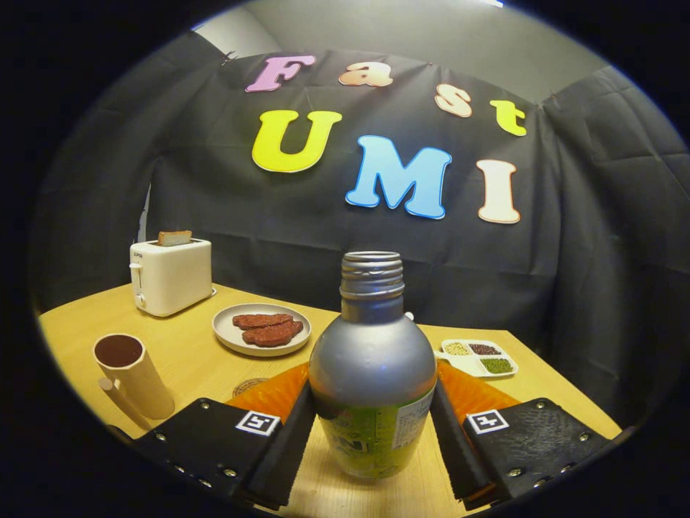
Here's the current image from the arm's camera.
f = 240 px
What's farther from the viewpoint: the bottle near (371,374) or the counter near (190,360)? The counter.
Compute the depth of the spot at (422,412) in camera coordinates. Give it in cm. Approx. 8.9cm.
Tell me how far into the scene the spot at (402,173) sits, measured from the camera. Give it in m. Approx. 0.733m.
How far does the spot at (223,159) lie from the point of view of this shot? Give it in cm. Approx. 76.7cm.
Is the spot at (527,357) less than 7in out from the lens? No.
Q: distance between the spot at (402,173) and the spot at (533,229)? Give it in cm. Approx. 56.2cm.
